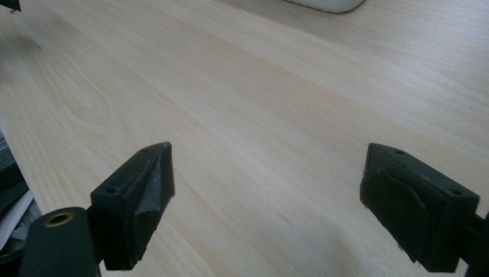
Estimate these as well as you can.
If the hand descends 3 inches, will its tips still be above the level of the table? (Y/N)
N

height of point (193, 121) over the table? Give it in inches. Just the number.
0.0

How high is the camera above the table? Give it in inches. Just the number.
5.3

